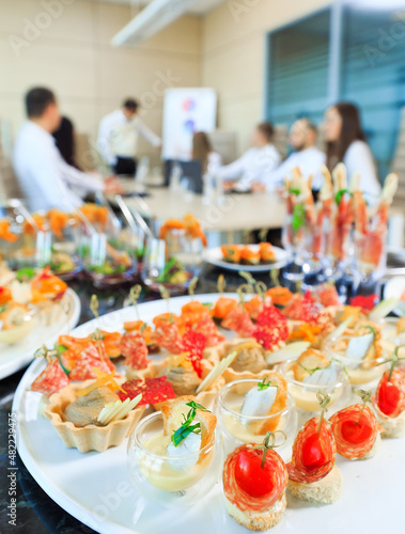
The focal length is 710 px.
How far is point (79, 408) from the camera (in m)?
0.552
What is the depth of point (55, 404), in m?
0.562
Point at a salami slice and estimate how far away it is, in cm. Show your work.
Position in the image: (262, 478)
Endpoints: (223, 466), (283, 491)
Size in pixels = √((283 - 223)² + (491 - 466)²) = 65 px
Actual size ≈ 4.2 cm
Distance from the camera = focal length × actual size / size in pixels = 710 × 4.2 / 65 = 45.9 cm
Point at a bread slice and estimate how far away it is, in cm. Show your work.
Position in the image: (258, 516)
Endpoints: (231, 516), (283, 513)
Size in pixels = √((283 - 231)² + (516 - 513)²) = 52 px
Actual size ≈ 3.4 cm
Distance from the camera = focal length × actual size / size in pixels = 710 × 3.4 / 52 = 46.4 cm
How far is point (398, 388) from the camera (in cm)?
56.4
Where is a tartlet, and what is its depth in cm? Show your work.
Position in the image: (88, 432)
Endpoints: (44, 409), (128, 435)
Size in pixels = √((128 - 44)² + (435 - 409)²) = 88 px
Actual size ≈ 6.6 cm
Distance from the camera = focal length × actual size / size in pixels = 710 × 6.6 / 88 = 53.2 cm
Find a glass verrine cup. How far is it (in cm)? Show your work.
Position in the image: (171, 469)
Endpoints: (127, 448), (214, 485)
Size in pixels = √((214 - 127)² + (485 - 448)²) = 95 px
Actual size ≈ 6.3 cm
Distance from the camera = focal length × actual size / size in pixels = 710 × 6.3 / 95 = 47.1 cm
